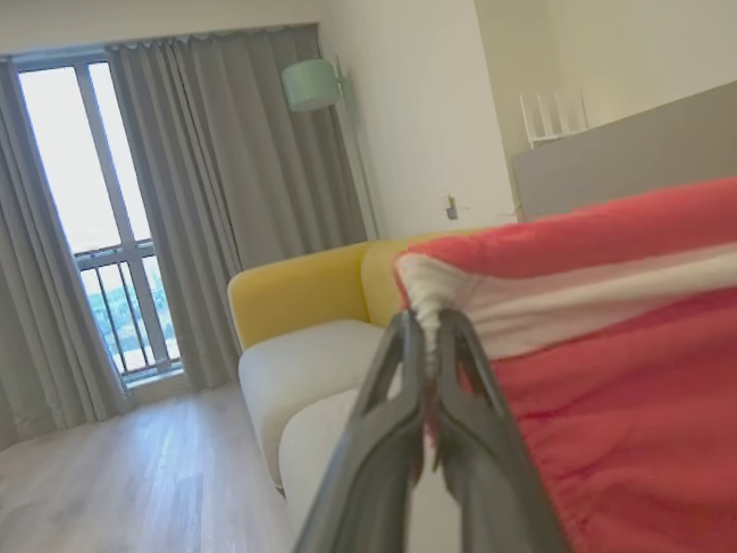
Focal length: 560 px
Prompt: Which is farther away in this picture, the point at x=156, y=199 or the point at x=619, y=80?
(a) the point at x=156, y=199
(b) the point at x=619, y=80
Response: (a) the point at x=156, y=199

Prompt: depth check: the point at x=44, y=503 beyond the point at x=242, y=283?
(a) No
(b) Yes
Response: (a) No

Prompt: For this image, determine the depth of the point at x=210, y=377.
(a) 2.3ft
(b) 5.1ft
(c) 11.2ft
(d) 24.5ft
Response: (c) 11.2ft

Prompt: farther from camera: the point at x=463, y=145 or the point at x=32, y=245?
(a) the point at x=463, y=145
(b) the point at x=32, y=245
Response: (b) the point at x=32, y=245

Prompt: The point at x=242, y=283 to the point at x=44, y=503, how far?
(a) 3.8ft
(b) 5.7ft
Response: (a) 3.8ft

